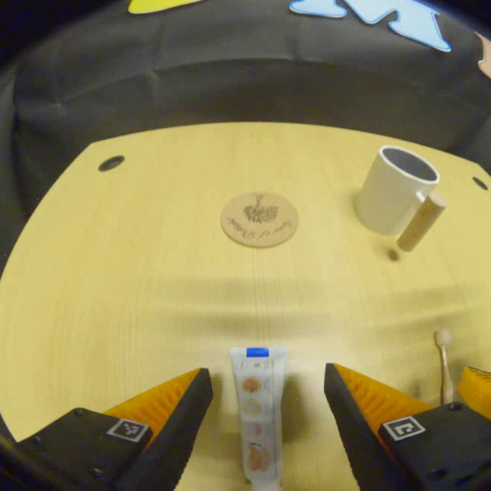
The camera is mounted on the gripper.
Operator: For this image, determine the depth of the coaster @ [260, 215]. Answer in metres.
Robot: ~0.275 metres
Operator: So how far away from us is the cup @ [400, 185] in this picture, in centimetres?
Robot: ~21.4 centimetres
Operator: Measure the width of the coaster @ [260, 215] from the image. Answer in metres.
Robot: ~0.089 metres
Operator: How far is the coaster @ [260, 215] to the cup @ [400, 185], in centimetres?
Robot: ~16.5 centimetres
